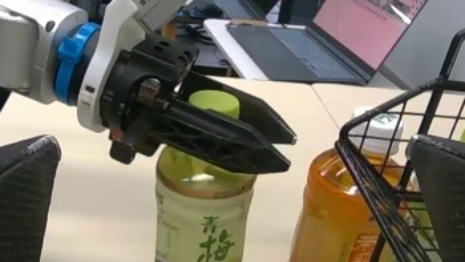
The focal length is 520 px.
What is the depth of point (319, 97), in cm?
72.6
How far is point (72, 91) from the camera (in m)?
0.29
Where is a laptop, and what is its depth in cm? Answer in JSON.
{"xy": [282, 51], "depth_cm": 119.8}
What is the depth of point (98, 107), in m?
0.28
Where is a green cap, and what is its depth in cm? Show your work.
Position in the image: (209, 100)
Edges: (191, 94), (239, 108)
Span in pixels = sqrt((239 - 191)^2 + (108 - 94)^2) = 50 px
Physical span: about 2.8 cm
Depth = focal length * physical span / span in pixels = 520 * 2.8 / 50 = 29.1 cm
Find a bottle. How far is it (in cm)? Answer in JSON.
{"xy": [202, 200], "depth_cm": 29.8}
